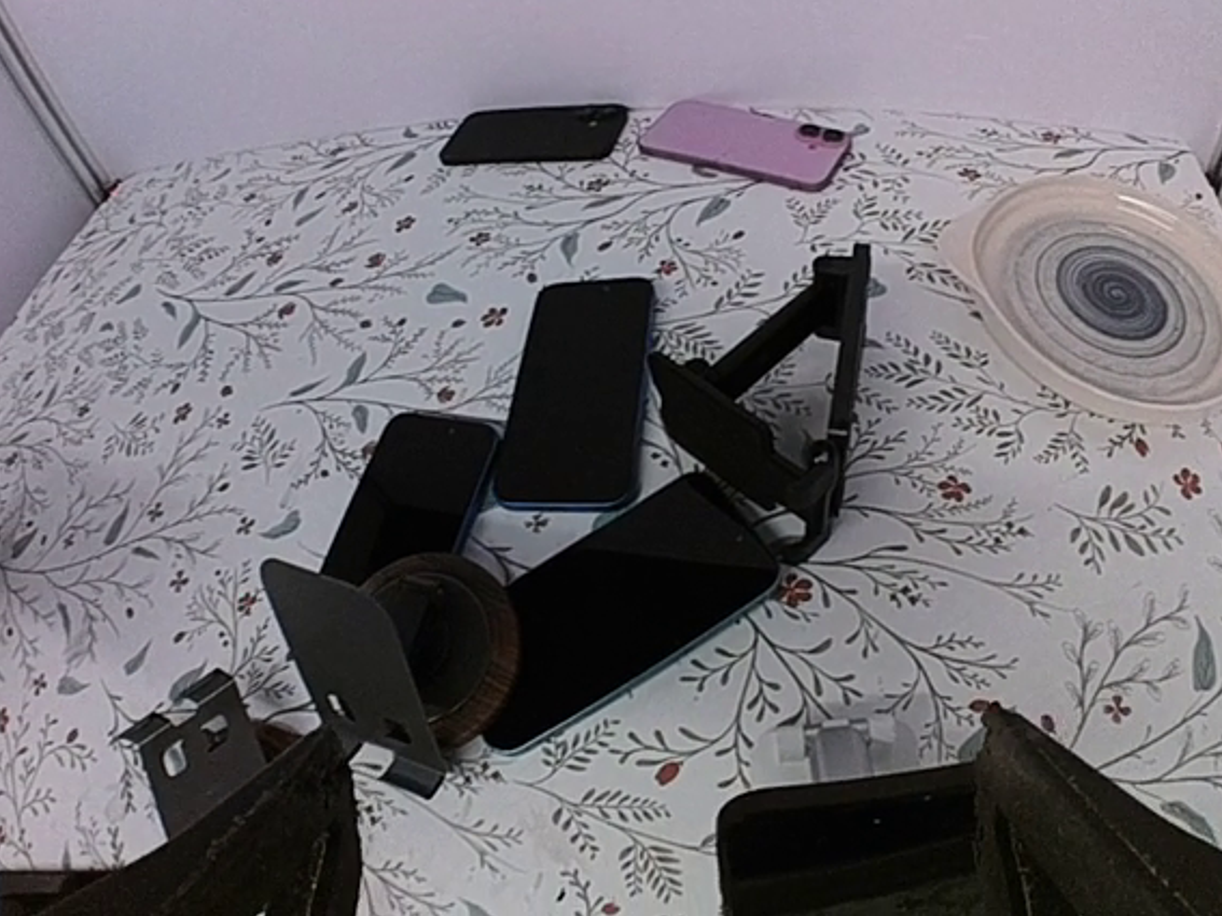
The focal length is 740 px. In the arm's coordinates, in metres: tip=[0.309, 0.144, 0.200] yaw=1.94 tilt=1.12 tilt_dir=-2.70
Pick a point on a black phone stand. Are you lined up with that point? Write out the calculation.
Black phone stand: pixel (731, 440)
Spot straight below the gripper: (738, 848)
Gap right in the image ≈ 0.009 m
Gap up in the image ≈ 0.157 m
Image right, in the arm's axes = (cos(yaw), sin(yaw)) = (cos(1.94), sin(1.94)) = (-0.361, 0.933)
Image up, in the arm's axes = (-sin(yaw), cos(yaw)) = (-0.933, -0.361)
Move = gap right × image right + gap up × image up = 0.009 × (-0.361, 0.933) + 0.157 × (-0.933, -0.361) = (-0.150, -0.048) m
Target = tip + move = (0.309, 0.144) + (-0.150, -0.048) = (0.159, 0.096) m
Distance to move = √((-0.150)² + (-0.048)²) = 0.157 m
Lined up (within 0.02 m)? 0.157 ≥ 0.02, so no
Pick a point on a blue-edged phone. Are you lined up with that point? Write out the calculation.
Blue-edged phone: pixel (421, 490)
Spot straight below the gripper: (738, 848)
Gap right in the image ≈ -0.147 m
Gap up in the image ≈ 0.168 m
Image right, in the arm's axes = (cos(yaw), sin(yaw)) = (cos(1.94), sin(1.94)) = (-0.361, 0.933)
Image up, in the arm's axes = (-sin(yaw), cos(yaw)) = (-0.933, -0.361)
Move = gap right × image right + gap up × image up = -0.147 × (-0.361, 0.933) + 0.168 × (-0.933, -0.361) = (-0.104, -0.198) m
Target = tip + move = (0.309, 0.144) + (-0.104, -0.198) = (0.205, -0.054) m
Distance to move = √((-0.104)² + (-0.198)²) = 0.224 m
Lined up (within 0.02 m)? 0.224 ≥ 0.02, so no
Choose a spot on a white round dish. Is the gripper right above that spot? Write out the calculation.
White round dish: pixel (1115, 300)
Spot straight below the gripper: (738, 848)
Gap right in the image ≈ 0.237 m
Gap up in the image ≈ 0.247 m
Image right, in the arm's axes = (cos(yaw), sin(yaw)) = (cos(1.94), sin(1.94)) = (-0.361, 0.933)
Image up, in the arm's axes = (-sin(yaw), cos(yaw)) = (-0.933, -0.361)
Move = gap right × image right + gap up × image up = 0.237 × (-0.361, 0.933) + 0.247 × (-0.933, -0.361) = (-0.316, 0.132) m
Target = tip + move = (0.309, 0.144) + (-0.316, 0.132) = (-0.007, 0.276) m
Distance to move = √((-0.316)² + 0.132²) = 0.342 m
Lined up (within 0.02 m)? 0.342 ≥ 0.02, so no
